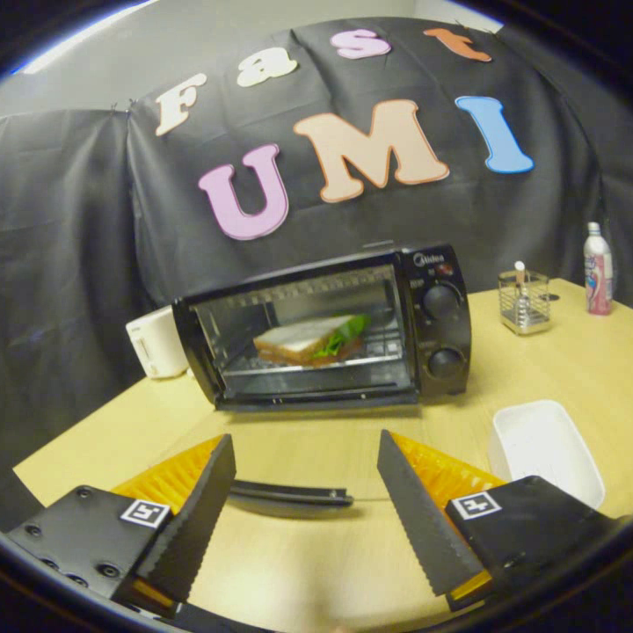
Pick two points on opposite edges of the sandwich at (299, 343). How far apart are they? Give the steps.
Actual span ≈ 13.3 cm
Edge pixels: (257, 350), (360, 335)
Span in the image = √((360 - 257)² + (350 - 335)²) = 104 px
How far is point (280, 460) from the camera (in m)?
0.28
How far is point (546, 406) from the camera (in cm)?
18.1
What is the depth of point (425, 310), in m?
0.26
